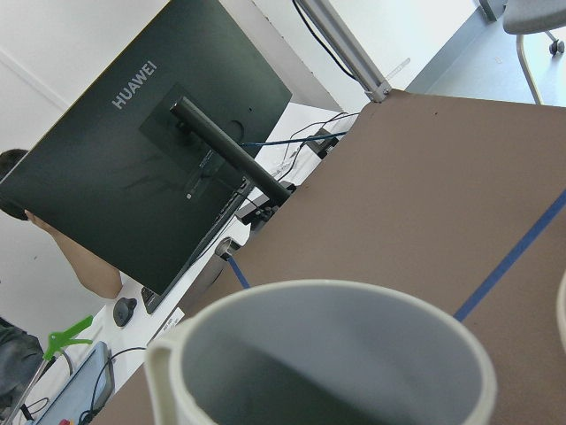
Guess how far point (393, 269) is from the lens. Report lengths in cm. 45.0 centimetres or so.
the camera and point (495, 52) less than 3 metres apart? yep
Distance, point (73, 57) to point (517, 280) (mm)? Approximately 2406 millimetres.
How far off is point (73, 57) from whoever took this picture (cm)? Close to 216.4 centimetres.
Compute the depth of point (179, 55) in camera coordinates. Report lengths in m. About 0.759 metres from the camera.
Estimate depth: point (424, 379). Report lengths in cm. I'd estimate 13.9 centimetres.
